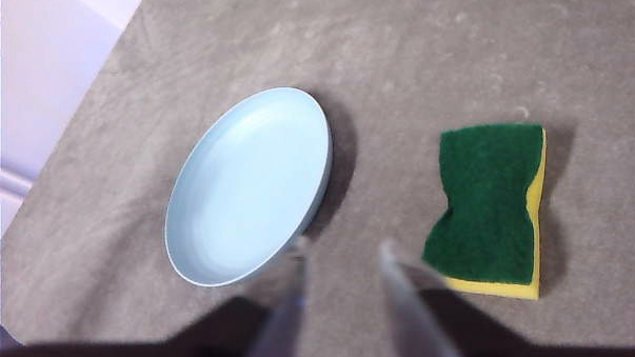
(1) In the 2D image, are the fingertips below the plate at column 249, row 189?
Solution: yes
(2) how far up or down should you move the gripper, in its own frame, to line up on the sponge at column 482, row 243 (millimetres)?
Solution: down 71 mm
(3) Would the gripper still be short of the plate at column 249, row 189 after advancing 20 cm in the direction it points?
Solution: yes
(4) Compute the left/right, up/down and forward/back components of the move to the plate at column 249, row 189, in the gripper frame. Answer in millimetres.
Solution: left 93 mm, down 121 mm and forward 308 mm
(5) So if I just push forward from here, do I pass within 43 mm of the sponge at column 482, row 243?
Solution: no
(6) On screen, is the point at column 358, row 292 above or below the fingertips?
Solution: below
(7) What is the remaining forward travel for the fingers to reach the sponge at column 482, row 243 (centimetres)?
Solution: 12.2 cm
